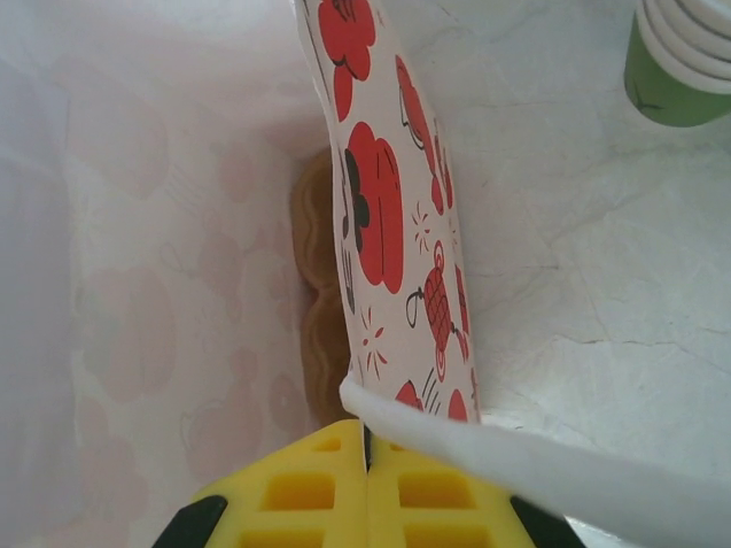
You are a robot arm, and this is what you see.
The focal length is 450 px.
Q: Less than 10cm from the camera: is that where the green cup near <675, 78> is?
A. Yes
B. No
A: B
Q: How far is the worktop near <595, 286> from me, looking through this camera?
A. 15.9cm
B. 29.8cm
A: B
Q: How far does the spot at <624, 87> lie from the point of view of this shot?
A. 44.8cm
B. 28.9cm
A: B
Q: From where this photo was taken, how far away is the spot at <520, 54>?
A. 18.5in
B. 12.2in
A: B
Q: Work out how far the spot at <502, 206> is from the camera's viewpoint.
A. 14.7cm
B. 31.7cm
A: B
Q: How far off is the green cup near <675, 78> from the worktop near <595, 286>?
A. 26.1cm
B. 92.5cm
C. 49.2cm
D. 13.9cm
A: D
